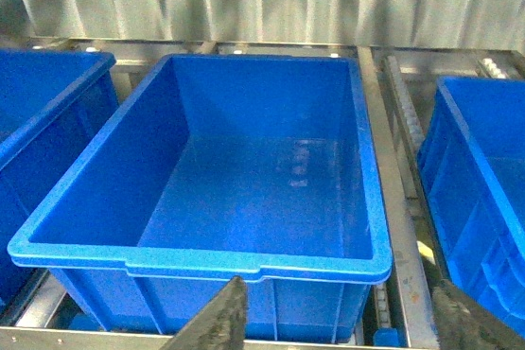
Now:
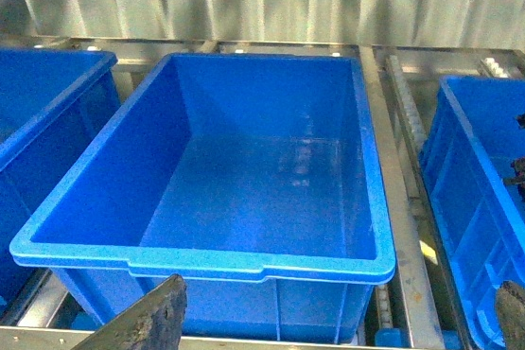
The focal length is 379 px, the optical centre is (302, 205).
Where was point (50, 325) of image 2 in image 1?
[48, 326]
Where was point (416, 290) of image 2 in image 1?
[413, 290]
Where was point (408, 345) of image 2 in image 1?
[405, 345]
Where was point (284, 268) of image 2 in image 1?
[281, 268]
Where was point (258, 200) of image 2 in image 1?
[256, 200]
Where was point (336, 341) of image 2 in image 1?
[333, 341]
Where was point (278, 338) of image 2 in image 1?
[276, 337]
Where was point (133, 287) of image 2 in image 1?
[131, 287]
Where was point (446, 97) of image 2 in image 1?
[444, 98]
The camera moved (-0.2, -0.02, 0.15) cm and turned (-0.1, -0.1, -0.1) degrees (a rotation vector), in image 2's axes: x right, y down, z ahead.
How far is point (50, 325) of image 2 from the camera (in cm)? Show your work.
Match in image 1: (48, 326)
Lens distortion: small
With the camera's turn undone = (48, 326) rotated by (0.1, 0.1, 0.1) degrees = (49, 325)
Parallax in x = 49 - 50 = -1 px, too small to triangulate
Estimated depth ≈ 43.2 cm
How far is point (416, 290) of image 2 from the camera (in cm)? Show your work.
Match in image 1: (413, 290)
Lens distortion: small
With the camera's turn undone = (413, 290) rotated by (0.1, 0.1, 0.1) degrees = (414, 290)
Parallax in x = 414 - 416 = -2 px, too small to triangulate
Estimated depth ≈ 43.6 cm
